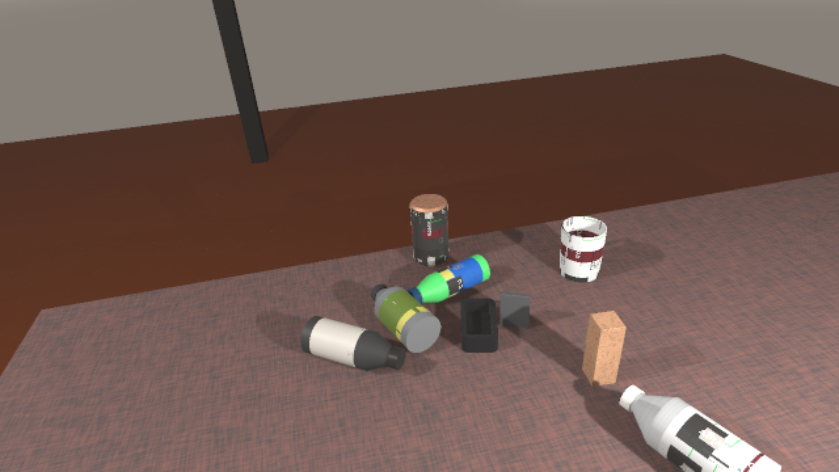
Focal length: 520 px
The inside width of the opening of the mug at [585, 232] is 0.068 m.
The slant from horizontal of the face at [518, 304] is 90 degrees.
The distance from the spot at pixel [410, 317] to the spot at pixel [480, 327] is 0.119 m.
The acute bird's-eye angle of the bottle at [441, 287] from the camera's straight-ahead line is 59 degrees.
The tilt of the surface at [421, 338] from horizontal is 90 degrees.
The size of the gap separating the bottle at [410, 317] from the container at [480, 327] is 0.030 m.
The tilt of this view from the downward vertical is 59 degrees.
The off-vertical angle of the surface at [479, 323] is 90 degrees.
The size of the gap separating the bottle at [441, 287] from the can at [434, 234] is 0.047 m.
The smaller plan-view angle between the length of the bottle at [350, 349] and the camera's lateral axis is 24 degrees.
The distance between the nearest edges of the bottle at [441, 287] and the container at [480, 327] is 0.034 m.
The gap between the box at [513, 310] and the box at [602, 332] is 0.106 m.
